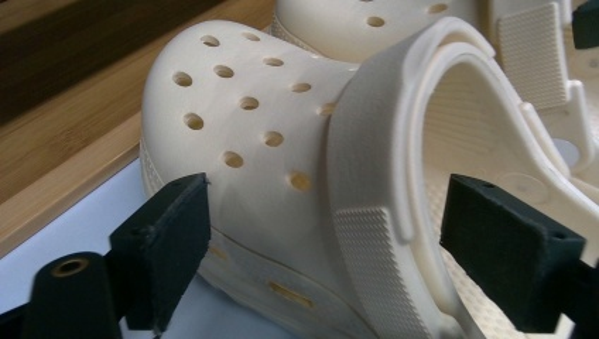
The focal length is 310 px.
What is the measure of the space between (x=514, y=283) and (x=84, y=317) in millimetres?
84

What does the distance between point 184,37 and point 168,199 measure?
9.6cm

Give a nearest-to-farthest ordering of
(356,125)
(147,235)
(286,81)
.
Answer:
(147,235)
(356,125)
(286,81)

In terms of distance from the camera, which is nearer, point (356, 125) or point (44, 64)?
point (356, 125)

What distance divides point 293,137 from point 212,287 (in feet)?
0.294

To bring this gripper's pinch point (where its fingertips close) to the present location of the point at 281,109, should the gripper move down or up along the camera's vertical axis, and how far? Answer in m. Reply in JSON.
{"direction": "up", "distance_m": 0.029}

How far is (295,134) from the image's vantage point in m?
0.104

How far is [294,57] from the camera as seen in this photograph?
13.4 centimetres

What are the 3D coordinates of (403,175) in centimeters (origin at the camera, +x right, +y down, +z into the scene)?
(2.3, 0.1, 6.9)

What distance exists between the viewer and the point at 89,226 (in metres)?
0.161

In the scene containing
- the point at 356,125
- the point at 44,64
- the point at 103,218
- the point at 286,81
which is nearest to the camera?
the point at 356,125

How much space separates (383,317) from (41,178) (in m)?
0.185

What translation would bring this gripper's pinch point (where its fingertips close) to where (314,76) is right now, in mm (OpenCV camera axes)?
(-4, -44, 8)

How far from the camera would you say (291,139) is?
0.104m

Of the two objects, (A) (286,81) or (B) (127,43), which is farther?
(B) (127,43)

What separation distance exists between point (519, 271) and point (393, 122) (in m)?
0.043

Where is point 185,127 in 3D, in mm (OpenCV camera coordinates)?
(-44, -16, 117)

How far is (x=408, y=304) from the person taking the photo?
71mm

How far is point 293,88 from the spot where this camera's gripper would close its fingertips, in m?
0.041

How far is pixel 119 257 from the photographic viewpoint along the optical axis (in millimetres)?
60

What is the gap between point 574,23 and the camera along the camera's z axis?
0.132m

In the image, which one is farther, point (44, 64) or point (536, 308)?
point (44, 64)

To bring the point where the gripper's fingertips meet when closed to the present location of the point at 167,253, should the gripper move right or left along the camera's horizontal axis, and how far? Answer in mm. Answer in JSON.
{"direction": "left", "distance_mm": 38}

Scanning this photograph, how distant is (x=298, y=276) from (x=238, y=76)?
0.082m

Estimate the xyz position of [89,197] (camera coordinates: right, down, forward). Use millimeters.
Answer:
(-116, 15, 169)

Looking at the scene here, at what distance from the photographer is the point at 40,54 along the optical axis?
22.0 centimetres

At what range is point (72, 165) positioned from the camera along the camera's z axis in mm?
168
